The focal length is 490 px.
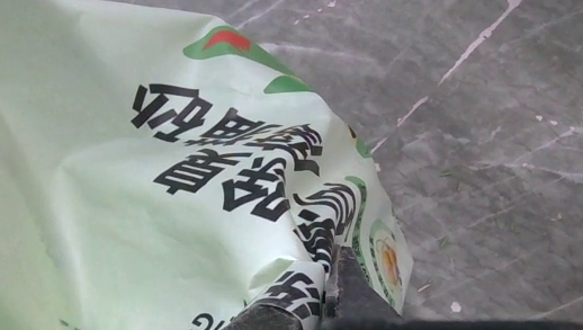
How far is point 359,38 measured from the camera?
1.199ft

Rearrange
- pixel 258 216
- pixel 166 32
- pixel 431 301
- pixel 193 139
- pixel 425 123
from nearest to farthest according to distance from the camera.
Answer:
pixel 258 216 < pixel 193 139 < pixel 166 32 < pixel 431 301 < pixel 425 123

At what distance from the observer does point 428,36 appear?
356mm

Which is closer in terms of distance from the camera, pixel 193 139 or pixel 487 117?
pixel 193 139

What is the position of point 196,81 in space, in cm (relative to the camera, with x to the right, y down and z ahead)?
(-3.5, -3.1, 19.3)

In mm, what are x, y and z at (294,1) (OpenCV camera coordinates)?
(3, -123, 381)

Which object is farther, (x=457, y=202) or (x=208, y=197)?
(x=457, y=202)

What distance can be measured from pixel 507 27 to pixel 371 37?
0.099 meters

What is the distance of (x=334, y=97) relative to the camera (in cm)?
36.1

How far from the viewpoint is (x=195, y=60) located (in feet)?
0.649

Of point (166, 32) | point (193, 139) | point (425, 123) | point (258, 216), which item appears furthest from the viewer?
point (425, 123)

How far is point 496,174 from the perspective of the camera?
328mm

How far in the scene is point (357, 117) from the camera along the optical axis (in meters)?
0.355

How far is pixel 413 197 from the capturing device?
337mm

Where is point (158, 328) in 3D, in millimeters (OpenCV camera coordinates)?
(-37, 45, 138)

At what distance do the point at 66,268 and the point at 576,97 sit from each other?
0.329 meters

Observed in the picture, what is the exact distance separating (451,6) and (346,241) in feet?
0.902

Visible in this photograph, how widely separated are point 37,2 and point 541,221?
1.005ft

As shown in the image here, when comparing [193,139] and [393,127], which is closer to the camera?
[193,139]

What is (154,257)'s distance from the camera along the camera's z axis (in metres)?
0.144

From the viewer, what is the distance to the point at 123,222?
5.95 inches

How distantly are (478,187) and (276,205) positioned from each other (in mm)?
244

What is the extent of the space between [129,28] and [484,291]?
0.868ft
